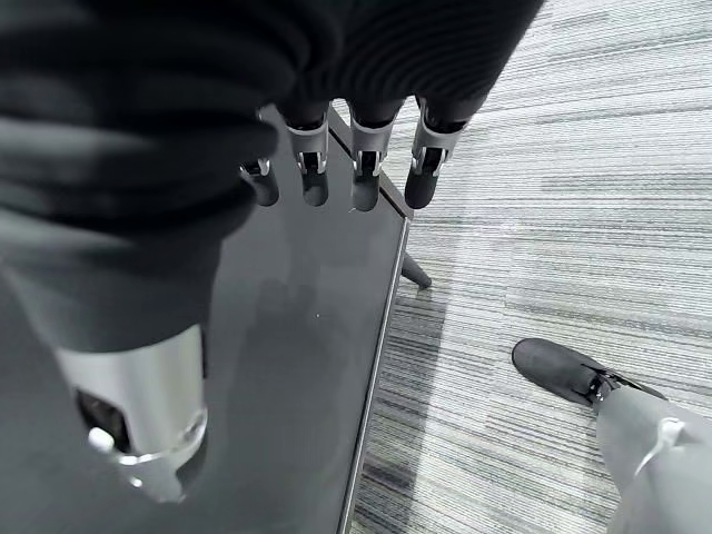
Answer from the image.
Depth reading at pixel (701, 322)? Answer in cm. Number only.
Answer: 46.2
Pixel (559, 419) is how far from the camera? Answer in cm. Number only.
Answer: 50.7
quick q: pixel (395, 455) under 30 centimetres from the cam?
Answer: no
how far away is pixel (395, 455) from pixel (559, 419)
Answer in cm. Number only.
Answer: 26.0
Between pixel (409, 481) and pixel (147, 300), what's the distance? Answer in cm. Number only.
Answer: 63.0
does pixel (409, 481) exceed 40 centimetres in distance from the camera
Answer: yes
